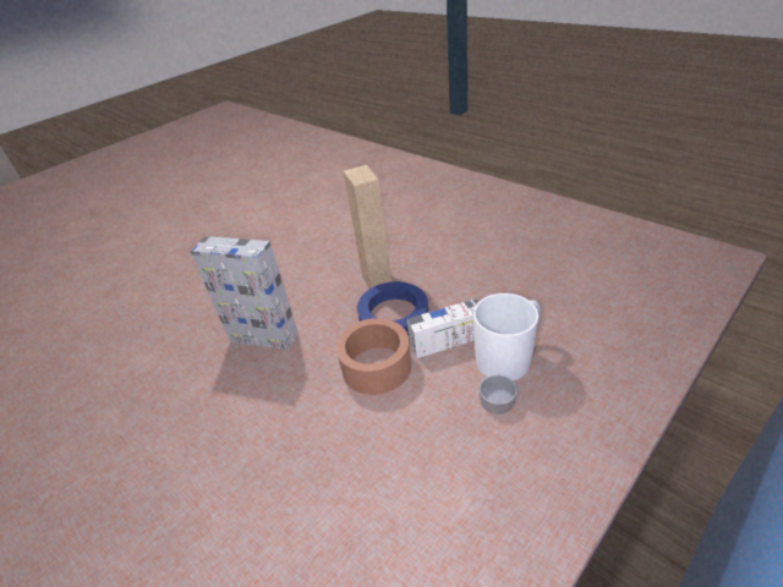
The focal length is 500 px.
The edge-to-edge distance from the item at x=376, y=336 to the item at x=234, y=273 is 9.3 cm.
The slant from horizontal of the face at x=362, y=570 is 0 degrees.
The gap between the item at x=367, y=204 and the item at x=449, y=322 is 13.6 cm.
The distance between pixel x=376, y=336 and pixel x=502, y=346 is 19.2 cm.
